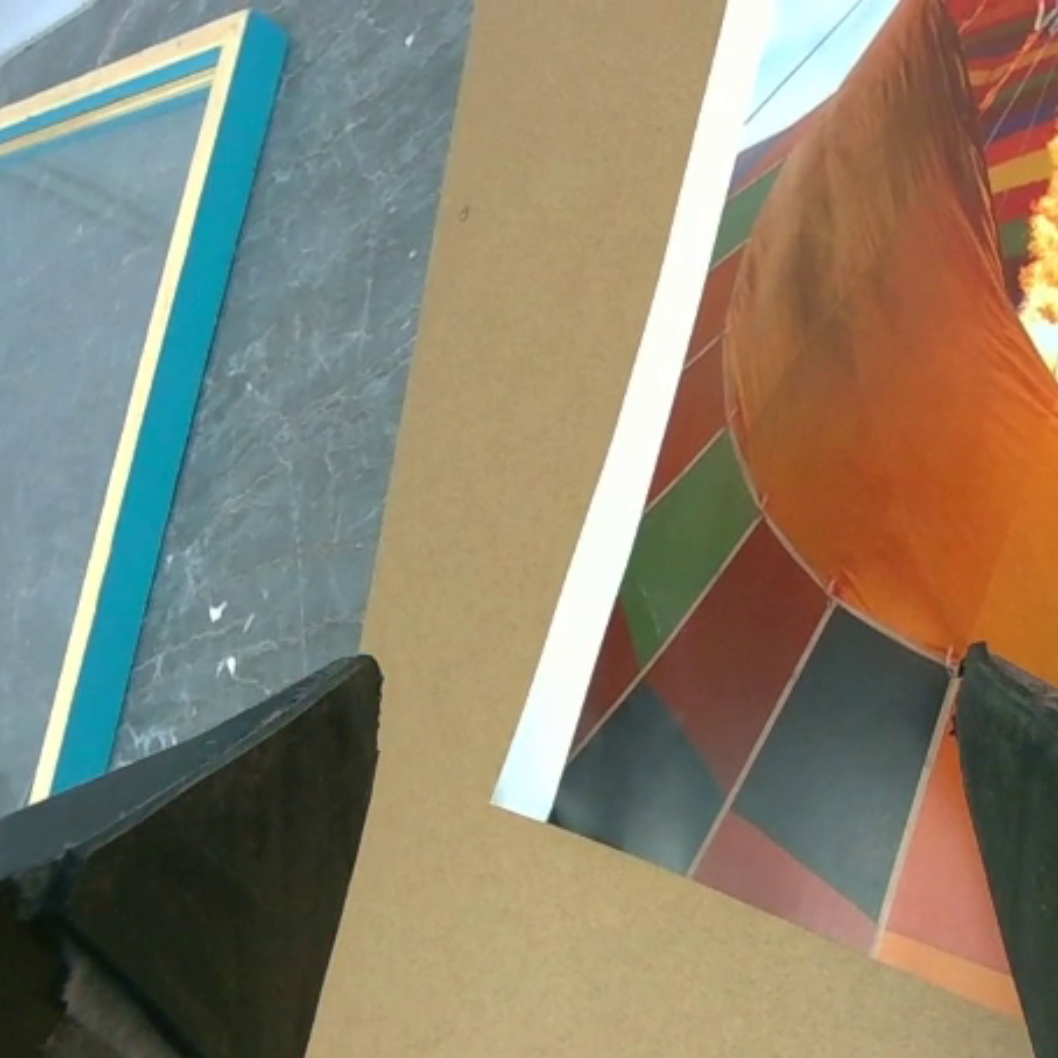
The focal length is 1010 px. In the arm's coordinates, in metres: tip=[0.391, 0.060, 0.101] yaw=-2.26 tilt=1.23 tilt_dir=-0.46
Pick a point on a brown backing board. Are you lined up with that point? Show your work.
Brown backing board: at (560, 984)
Spot straight below the gripper: (887, 730)
Error right in the image ≈ -0.092 m
Error up in the image ≈ -0.059 m
Image right, in the arm's axes = (cos(yaw), sin(yaw)) = (cos(-2.26), sin(-2.26)) = (-0.636, -0.772)
Image up, in the arm's axes = (-sin(yaw), cos(yaw)) = (0.772, -0.636)
Move = error right · image right + error up · image up = -0.092 · (-0.636, -0.772) + (-0.059) · (0.772, -0.636) = (0.013, 0.109) m
Target = tip + move = (0.391, 0.060) + (0.013, 0.109) = (0.404, 0.169) m
Distance to move = √(0.013² + 0.109²) = 0.110 m
Lined up (within 0.02 m)? 0.110 ≥ 0.02, so no
